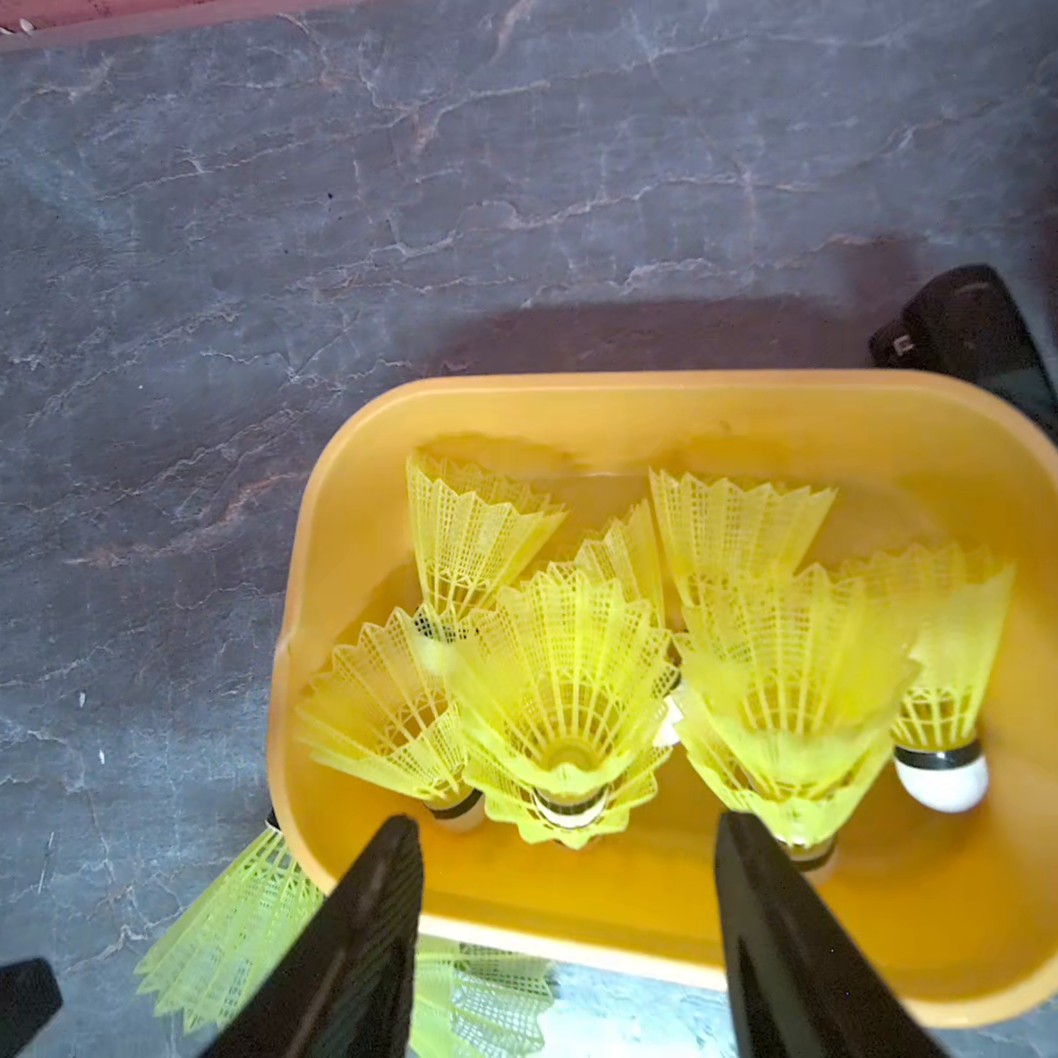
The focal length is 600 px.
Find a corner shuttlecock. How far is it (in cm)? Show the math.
Location: (561, 675)
Opposite edges: (455, 696), (662, 721)
Apparent span = sqrt((662 - 455)^2 + (721 - 696)^2) = 209 px
Actual span: about 6.2 cm
Distance from the camera = focal length * actual span / apparent span = 600 * 6.2 / 209 = 17.8 cm
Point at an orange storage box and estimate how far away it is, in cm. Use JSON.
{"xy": [973, 903], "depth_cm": 17.9}
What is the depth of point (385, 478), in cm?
23.3
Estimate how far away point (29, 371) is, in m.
0.340
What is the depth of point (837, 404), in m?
0.191
